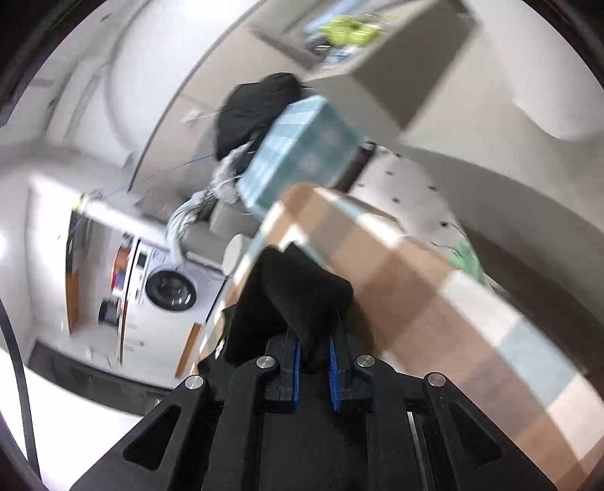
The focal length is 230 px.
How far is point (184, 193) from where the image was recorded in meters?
2.139

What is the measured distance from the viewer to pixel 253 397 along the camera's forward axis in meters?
0.061

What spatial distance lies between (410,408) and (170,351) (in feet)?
10.616

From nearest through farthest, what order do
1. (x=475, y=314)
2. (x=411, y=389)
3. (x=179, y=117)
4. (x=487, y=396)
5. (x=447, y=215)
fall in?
(x=411, y=389) → (x=487, y=396) → (x=475, y=314) → (x=447, y=215) → (x=179, y=117)

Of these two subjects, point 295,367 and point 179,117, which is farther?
point 179,117

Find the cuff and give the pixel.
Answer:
[302,298]

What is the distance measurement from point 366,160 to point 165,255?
5.987ft

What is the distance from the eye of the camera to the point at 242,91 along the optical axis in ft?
4.621

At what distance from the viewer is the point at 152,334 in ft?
7.361

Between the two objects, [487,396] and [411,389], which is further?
[487,396]

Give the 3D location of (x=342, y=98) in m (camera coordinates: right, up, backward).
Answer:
(0.089, 0.452, -0.517)

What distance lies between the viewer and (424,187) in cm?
70.1

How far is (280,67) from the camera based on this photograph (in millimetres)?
2021

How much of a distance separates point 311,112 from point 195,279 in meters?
1.819

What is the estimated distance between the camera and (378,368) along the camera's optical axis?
0.241 ft

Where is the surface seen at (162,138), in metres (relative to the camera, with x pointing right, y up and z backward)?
(-1.634, 1.370, -1.894)

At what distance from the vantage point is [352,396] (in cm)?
6.6

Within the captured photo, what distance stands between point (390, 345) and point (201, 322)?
2546mm
